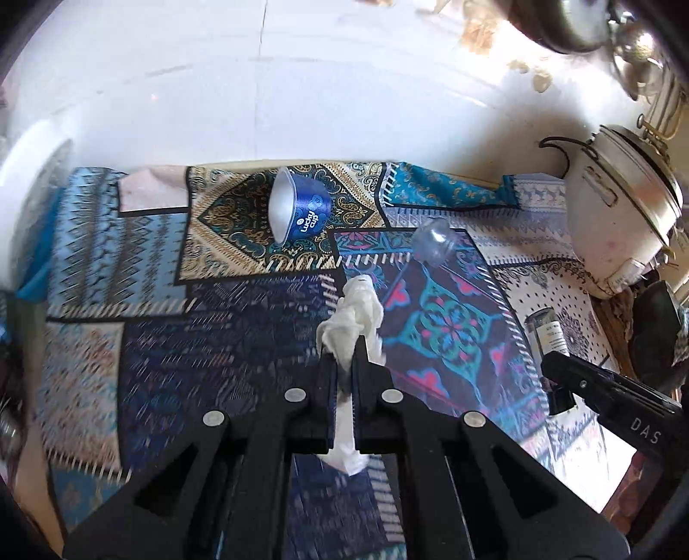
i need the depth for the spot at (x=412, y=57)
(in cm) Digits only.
22.7

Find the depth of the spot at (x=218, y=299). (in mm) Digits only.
234

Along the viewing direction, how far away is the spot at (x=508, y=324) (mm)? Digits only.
285

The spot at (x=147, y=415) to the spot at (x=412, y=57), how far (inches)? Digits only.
18.0

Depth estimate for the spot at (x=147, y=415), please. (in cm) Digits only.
15.3

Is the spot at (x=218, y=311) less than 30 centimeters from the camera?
yes

